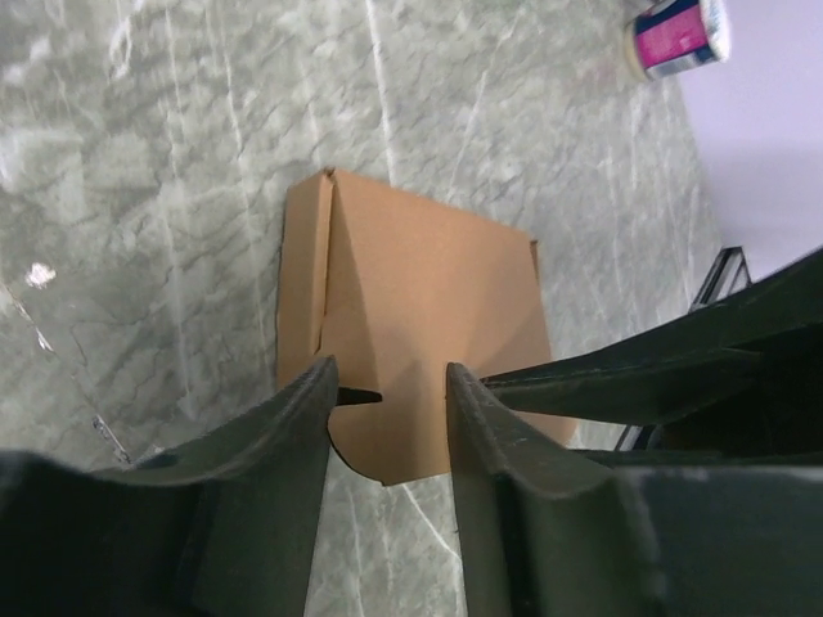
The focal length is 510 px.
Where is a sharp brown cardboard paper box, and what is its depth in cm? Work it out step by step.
Location: (401, 283)
Edge pixels: (403, 481), (423, 198)
Size in pixels = √((423 − 403)² + (481 − 198)²) = 284 px
Actual size ≈ 10.7 cm
Depth = focal length × actual size ÷ size in pixels = 510 × 10.7 ÷ 284 = 19.2 cm
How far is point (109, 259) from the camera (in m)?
0.151
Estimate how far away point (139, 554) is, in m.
0.048
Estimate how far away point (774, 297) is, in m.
0.134
